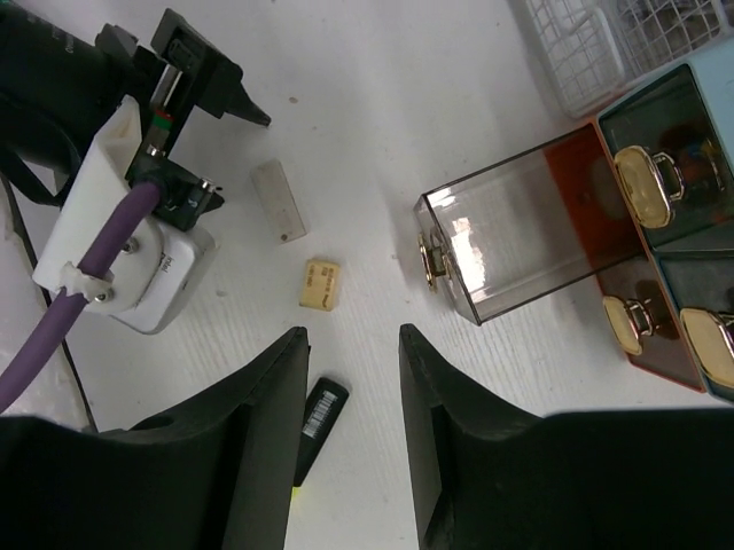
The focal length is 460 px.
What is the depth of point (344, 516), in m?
0.322
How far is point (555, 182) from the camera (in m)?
0.315
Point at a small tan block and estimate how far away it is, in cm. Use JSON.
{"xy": [322, 274], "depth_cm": 30.5}
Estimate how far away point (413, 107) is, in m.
0.314
